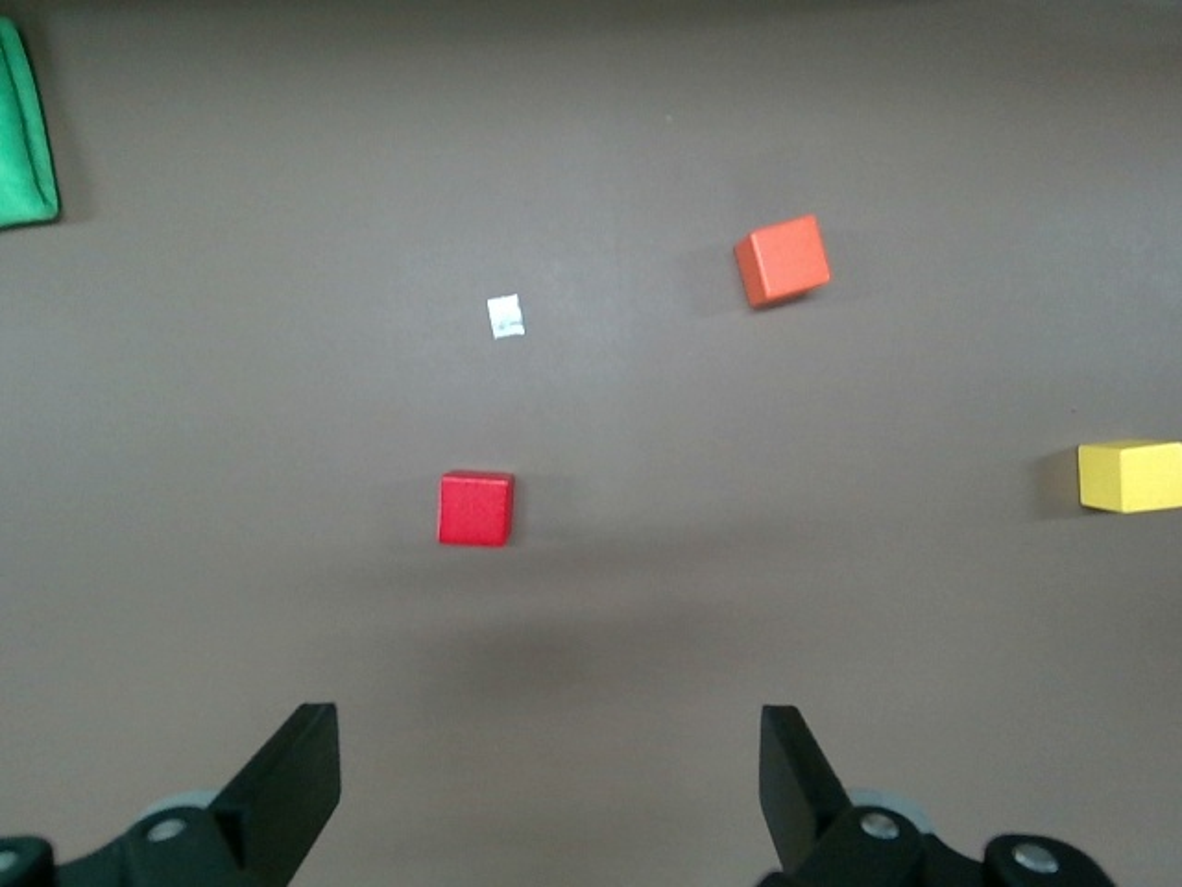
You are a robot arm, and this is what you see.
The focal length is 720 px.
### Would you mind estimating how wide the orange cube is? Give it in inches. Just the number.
2.4

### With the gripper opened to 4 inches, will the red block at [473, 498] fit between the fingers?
Yes.

